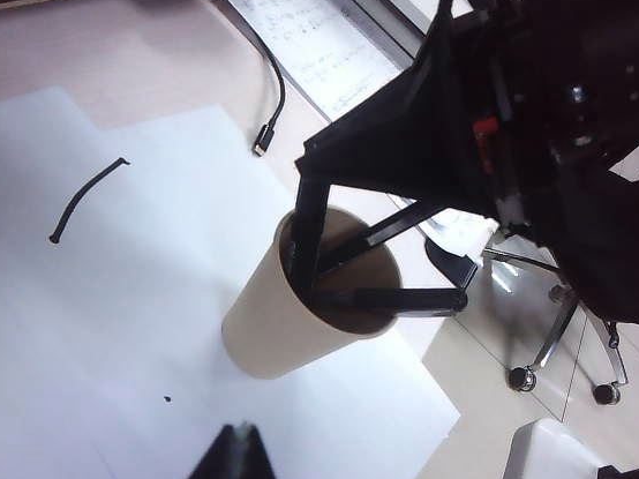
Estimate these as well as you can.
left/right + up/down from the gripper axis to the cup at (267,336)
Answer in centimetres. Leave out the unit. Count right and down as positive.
[-0.6, 9.6]

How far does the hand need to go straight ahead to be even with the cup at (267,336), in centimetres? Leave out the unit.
14.3

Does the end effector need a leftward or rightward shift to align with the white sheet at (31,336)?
left

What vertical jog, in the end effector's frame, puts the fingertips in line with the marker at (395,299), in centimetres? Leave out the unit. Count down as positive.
6.9

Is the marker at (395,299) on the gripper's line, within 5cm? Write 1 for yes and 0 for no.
0

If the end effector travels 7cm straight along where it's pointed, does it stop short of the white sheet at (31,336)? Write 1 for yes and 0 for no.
1

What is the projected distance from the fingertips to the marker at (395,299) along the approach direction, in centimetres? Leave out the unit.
13.9

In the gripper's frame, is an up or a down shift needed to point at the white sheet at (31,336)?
down

